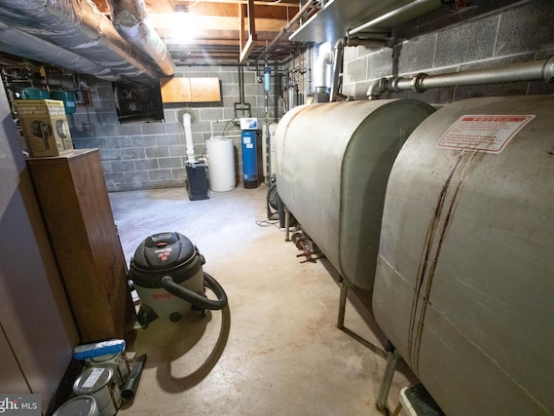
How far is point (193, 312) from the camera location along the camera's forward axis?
2016mm

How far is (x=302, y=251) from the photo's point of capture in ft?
9.24

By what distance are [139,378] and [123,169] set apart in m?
4.35

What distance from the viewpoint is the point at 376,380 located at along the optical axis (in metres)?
1.48

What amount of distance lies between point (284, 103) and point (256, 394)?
173 inches

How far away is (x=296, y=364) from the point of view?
1587mm

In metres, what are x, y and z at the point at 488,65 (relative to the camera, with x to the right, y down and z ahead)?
(0.94, -0.63, 1.25)

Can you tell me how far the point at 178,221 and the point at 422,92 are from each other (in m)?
3.08

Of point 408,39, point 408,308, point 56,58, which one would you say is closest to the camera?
point 408,308

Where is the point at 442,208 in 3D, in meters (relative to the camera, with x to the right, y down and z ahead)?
(0.48, 0.00, 0.81)

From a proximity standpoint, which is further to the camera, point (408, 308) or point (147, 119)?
point (147, 119)

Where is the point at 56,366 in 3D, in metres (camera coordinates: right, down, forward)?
(-1.00, 0.72, 1.34)

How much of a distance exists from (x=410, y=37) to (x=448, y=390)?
187 cm

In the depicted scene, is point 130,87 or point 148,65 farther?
point 130,87

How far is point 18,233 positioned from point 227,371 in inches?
45.8

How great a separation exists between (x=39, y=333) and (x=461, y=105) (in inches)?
73.0

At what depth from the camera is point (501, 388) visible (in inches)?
25.6

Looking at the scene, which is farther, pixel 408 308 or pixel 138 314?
pixel 138 314

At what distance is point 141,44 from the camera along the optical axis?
2.41 m

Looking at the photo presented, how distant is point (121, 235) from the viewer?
10.9ft

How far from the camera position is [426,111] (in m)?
1.35

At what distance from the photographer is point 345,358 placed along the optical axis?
1.62 m

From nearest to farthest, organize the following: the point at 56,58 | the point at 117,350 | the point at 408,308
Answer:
the point at 408,308
the point at 117,350
the point at 56,58
